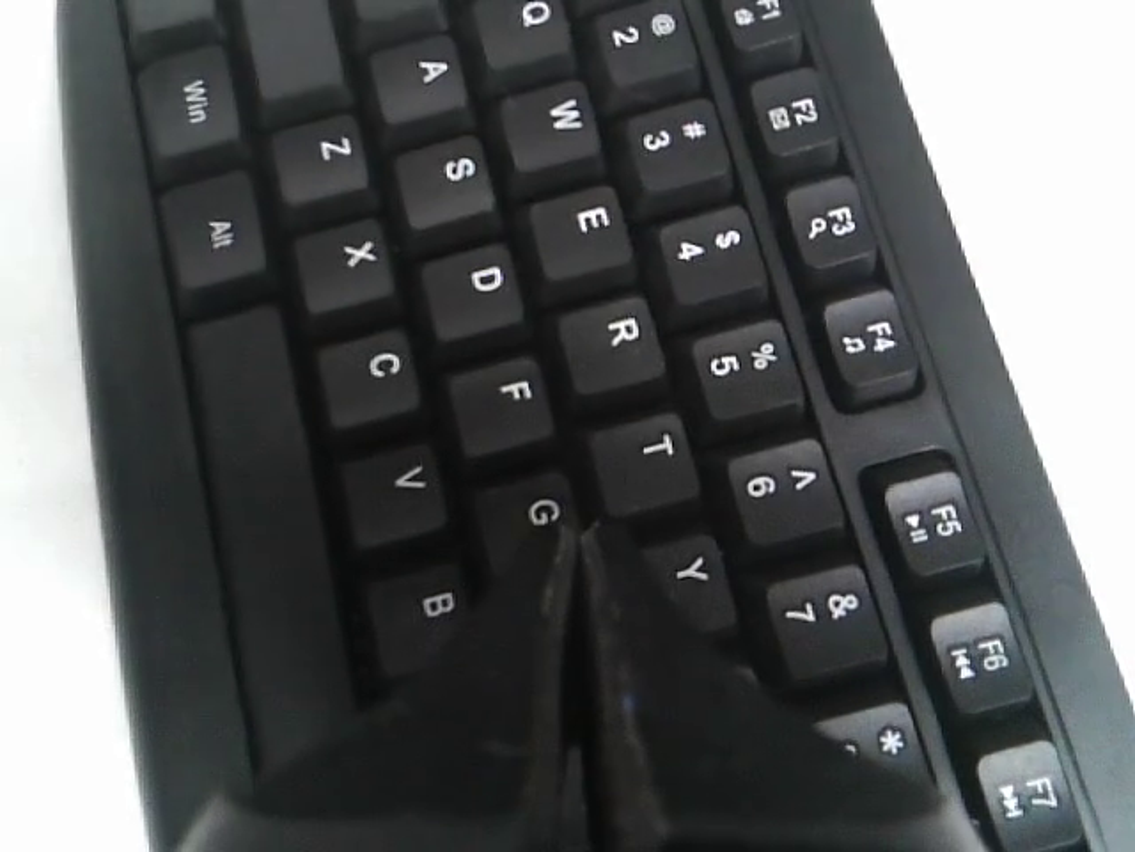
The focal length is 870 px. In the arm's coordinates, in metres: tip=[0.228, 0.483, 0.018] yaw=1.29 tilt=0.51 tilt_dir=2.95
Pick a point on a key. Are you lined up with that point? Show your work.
Key: pixel (187, 96)
Spot straight below the gripper: (577, 628)
Offset right in the image: about -0.067 m
Offset up in the image: about 0.085 m
Image right, in the arm's axes = (cos(yaw), sin(yaw)) = (cos(1.29), sin(1.29)) = (0.277, 0.961)
Image up, in the arm's axes = (-sin(yaw), cos(yaw)) = (-0.961, 0.277)
Move = offset right * image right + offset up * image up = -0.067 * (0.277, 0.961) + 0.085 * (-0.961, 0.277) = (-0.100, -0.041) m
Goal = tip + move = (0.228, 0.483) + (-0.100, -0.041) = (0.128, 0.442) m
Length of the move = sqrt((-0.100)^2 + (-0.041)^2) = 0.108 m
Lined up (within 0.02 m)? 0.108 >= 0.02, so no
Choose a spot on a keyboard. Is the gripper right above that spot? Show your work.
Keyboard: pixel (451, 279)
Spot straight below the gripper: (577, 628)
Offset right in the image: about -0.022 m
Offset up in the image: about 0.053 m
Image right, in the arm's axes = (cos(yaw), sin(yaw)) = (cos(1.29), sin(1.29)) = (0.277, 0.961)
Image up, in the arm's axes = (-sin(yaw), cos(yaw)) = (-0.961, 0.277)
Move = offset right * image right + offset up * image up = -0.022 * (0.277, 0.961) + 0.053 * (-0.961, 0.277) = (-0.057, -0.006) m
Goal = tip + move = (0.228, 0.483) + (-0.057, -0.006) = (0.171, 0.477) m
Length of the move = sqrt((-0.057)^2 + (-0.006)^2) = 0.057 m
Lined up (within 0.02 m)? 0.057 >= 0.02, so no
